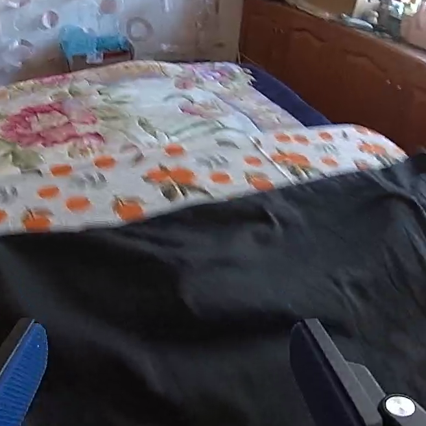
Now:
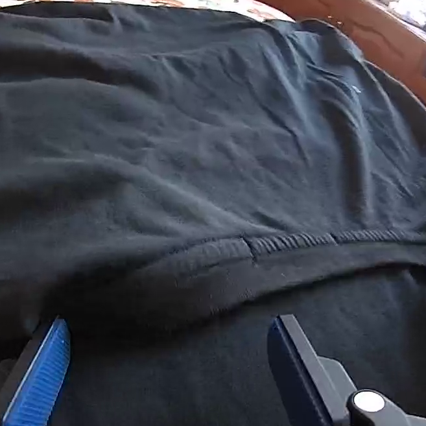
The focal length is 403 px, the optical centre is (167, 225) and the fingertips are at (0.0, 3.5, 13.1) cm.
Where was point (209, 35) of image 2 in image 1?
[359, 221]
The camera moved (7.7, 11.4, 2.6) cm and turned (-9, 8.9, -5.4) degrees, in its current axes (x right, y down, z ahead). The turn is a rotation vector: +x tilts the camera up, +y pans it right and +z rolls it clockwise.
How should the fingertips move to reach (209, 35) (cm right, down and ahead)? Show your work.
In image 1: (359, 221)
Lens distortion: too large to triangulate
Depth by eye ≈ 27.7 cm
Right of the camera ≈ 3.1 cm
Down from the camera ≈ -14.1 cm
Offset = (right, down, depth) - fingertips = (3.1, -14.1, 27.7) - (0.0, 3.5, 13.1) = (3.1, -17.6, 14.6) cm
If I closed now, would that point be between the fingertips? no
